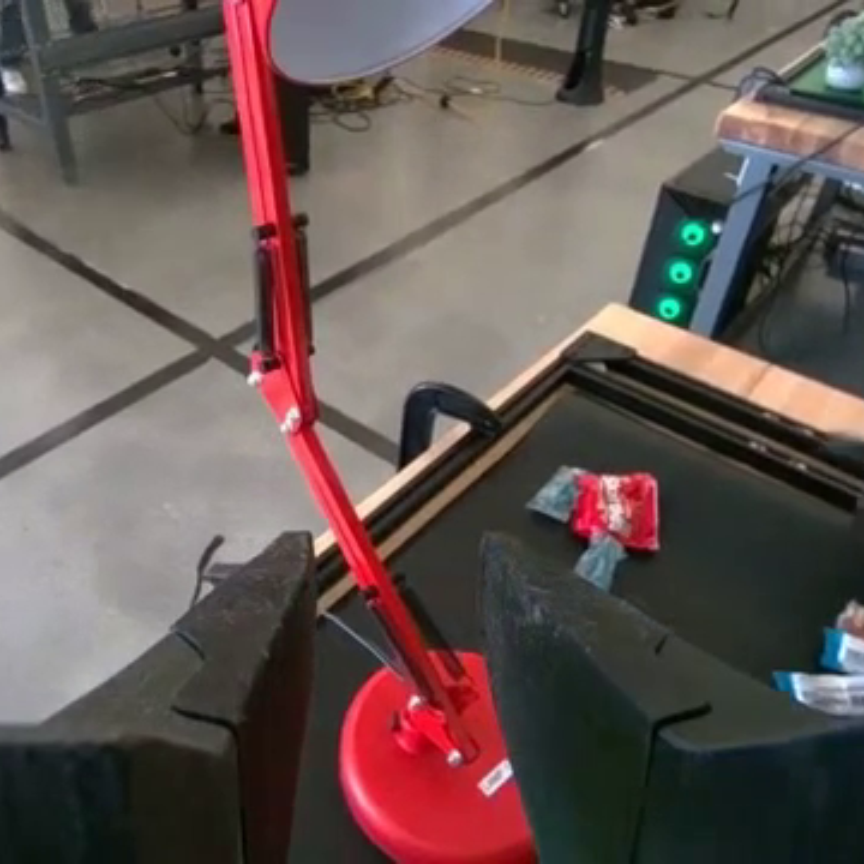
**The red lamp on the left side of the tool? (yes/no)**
No.

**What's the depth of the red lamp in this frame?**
18 inches.

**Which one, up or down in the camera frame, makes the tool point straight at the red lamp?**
Down.

